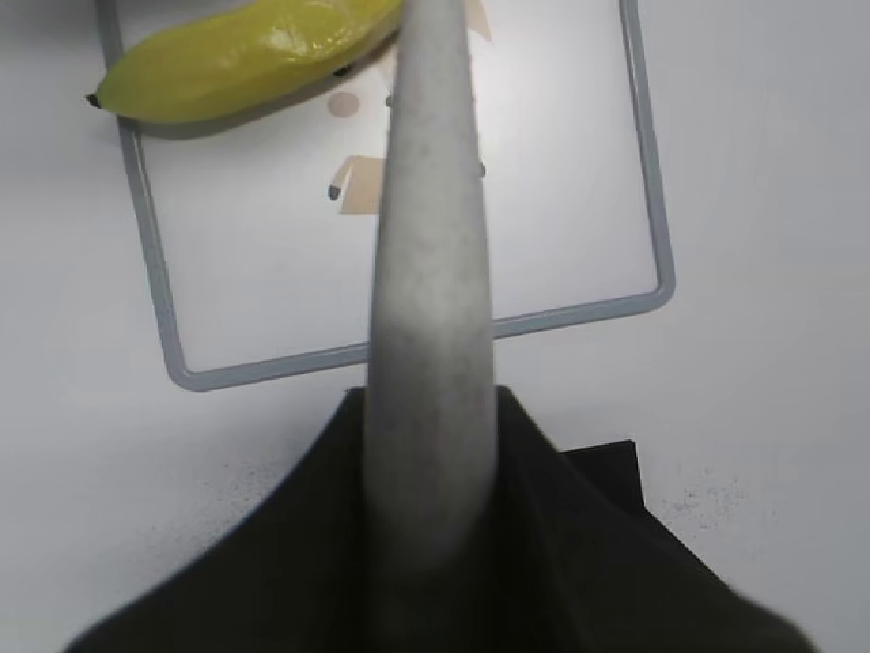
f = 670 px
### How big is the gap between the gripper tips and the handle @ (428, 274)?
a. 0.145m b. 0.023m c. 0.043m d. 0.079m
c.

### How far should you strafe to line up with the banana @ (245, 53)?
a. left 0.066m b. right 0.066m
a.

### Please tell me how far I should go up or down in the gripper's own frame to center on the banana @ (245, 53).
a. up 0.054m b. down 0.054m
a.

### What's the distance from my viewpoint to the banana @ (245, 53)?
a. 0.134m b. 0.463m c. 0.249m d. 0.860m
c.

